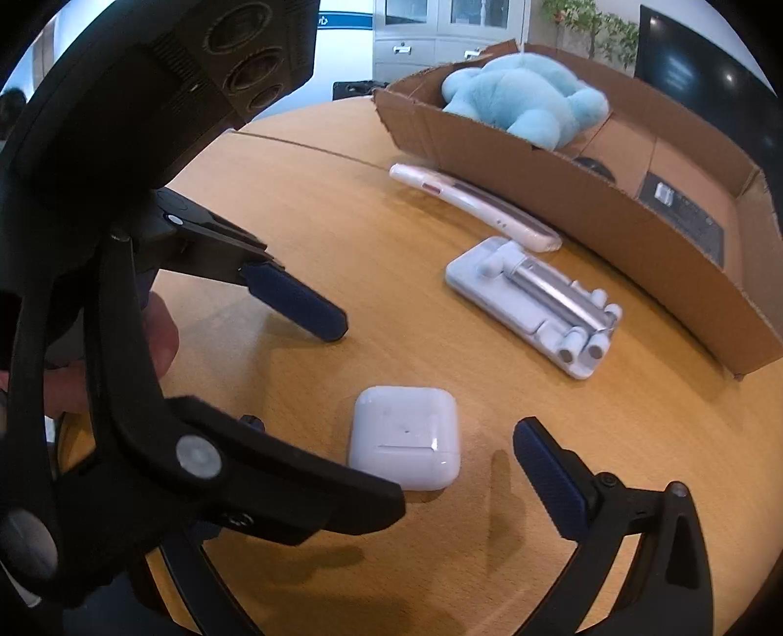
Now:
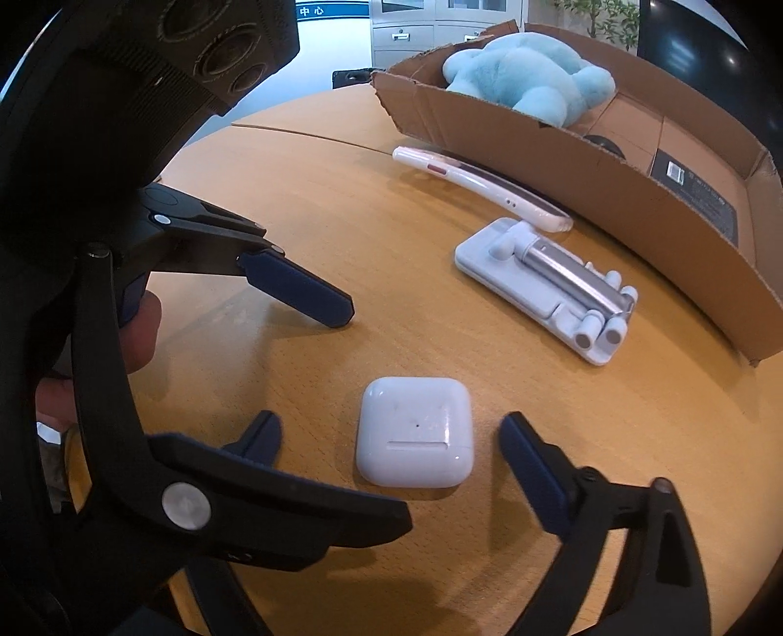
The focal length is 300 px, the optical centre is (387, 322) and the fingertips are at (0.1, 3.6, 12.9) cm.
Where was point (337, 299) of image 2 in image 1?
[332, 313]
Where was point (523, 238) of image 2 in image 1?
[511, 258]
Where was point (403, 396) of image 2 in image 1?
[393, 404]
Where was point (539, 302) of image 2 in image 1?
[524, 318]
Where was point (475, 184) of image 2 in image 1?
[468, 204]
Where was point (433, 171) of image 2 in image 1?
[428, 190]
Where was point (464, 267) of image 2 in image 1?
[454, 284]
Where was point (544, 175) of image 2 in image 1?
[535, 196]
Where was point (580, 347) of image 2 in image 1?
[562, 362]
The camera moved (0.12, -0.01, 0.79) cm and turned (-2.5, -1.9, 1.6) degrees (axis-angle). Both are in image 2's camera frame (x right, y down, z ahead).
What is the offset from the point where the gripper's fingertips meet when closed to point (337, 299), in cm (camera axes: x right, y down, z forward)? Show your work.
In image 1: (332, 313)
Lens distortion: small
With the camera's turn undone = (332, 313) rotated by (2.5, 1.9, -1.6) degrees = (342, 301)
Parallax in x = 342 - 337 = 5 px, too small to triangulate
Depth by eye ~ 13.7 cm
Right of the camera = (x - centre x) * depth / focal length = (337 - 387) * 13.7 / 300 = -2.3 cm
Down from the camera = (y - centre y) * depth / focal length = (299 - 322) * 13.7 / 300 = -1.1 cm
From the fingertips = (right, down, depth) - fingertips = (-2.3, -1.1, 13.7) - (0.1, 3.6, 12.9) = (-2.4, -4.7, 0.8) cm
Between the fingers? no
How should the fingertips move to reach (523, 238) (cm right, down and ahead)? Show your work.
In image 1: (511, 258)
Lens distortion: too large to triangulate
Depth by eye ~ 14.9 cm
Right of the camera ~ 7.5 cm
Down from the camera ~ -4.6 cm
From the fingertips = (right, down, depth) - fingertips = (7.5, -4.6, 14.9) - (0.1, 3.6, 12.9) = (7.4, -8.2, 2.0) cm
Between the fingers? no
